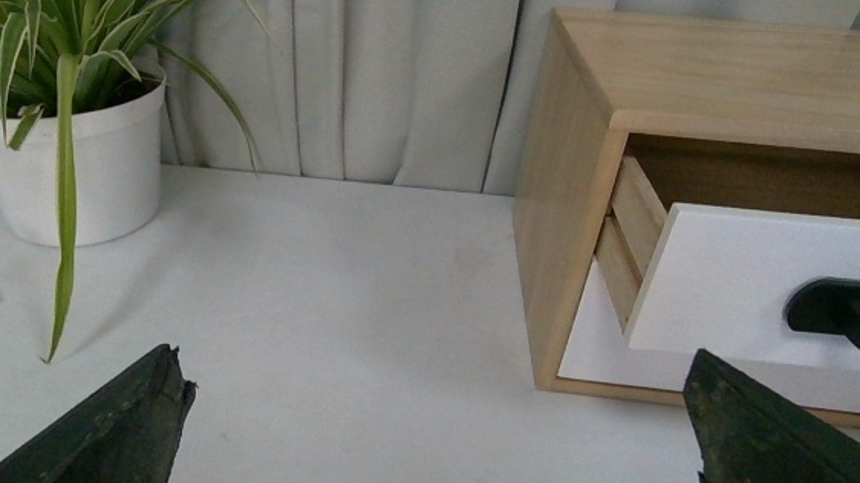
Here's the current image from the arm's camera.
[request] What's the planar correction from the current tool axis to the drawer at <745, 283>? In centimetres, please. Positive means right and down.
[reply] 15.6, 7.8
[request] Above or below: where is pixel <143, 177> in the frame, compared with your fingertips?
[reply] above
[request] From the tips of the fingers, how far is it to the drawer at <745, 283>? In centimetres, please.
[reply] 22.7
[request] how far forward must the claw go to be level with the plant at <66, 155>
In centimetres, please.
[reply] 29.9
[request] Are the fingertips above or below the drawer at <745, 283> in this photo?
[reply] below
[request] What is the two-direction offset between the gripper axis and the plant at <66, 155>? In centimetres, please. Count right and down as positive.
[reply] -20.9, 7.6
